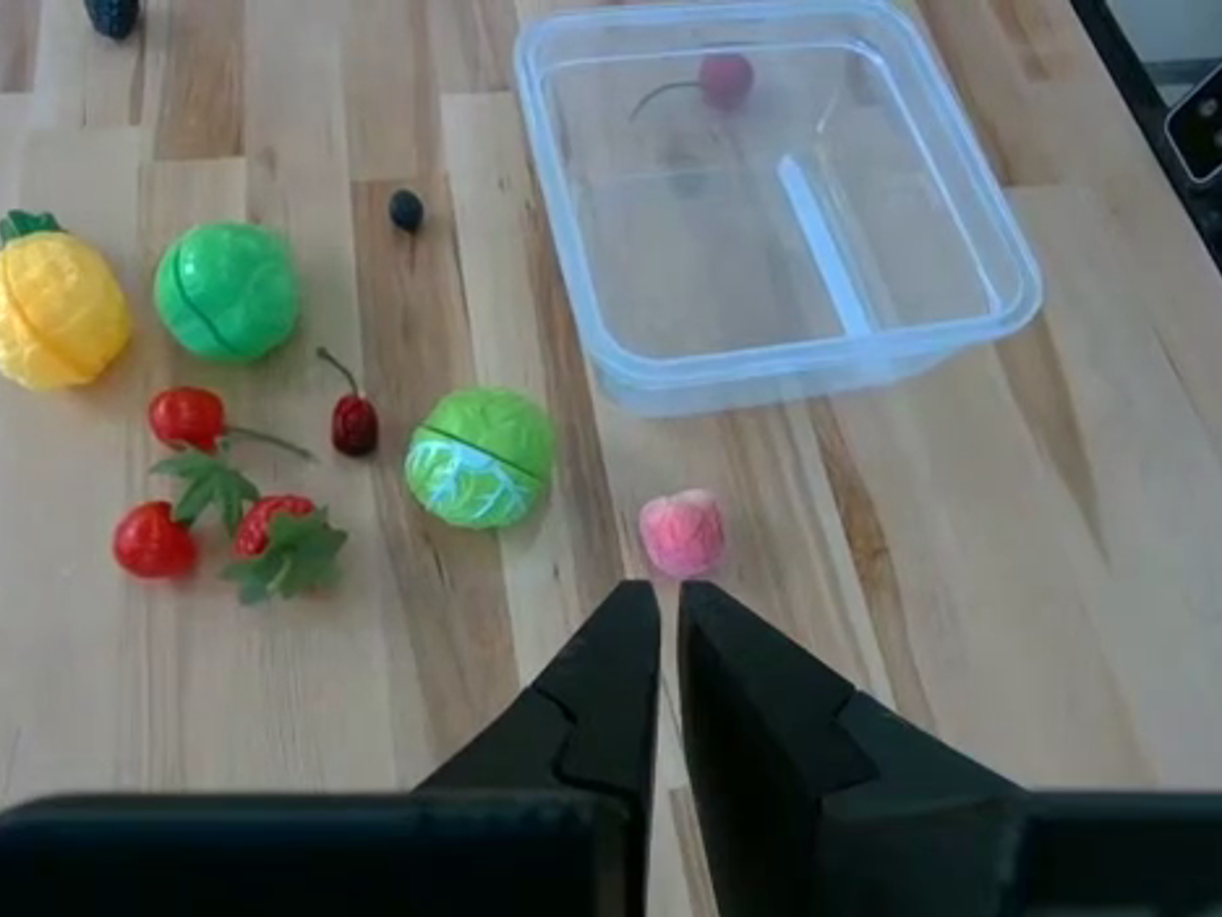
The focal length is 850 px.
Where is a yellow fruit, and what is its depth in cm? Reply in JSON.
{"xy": [50, 304], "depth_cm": 28.9}
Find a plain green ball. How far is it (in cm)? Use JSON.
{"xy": [228, 291], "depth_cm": 30.1}
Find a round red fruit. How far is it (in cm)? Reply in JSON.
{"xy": [155, 547], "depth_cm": 28.4}
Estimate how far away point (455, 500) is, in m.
0.29
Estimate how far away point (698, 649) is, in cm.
9.0
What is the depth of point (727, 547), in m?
0.32
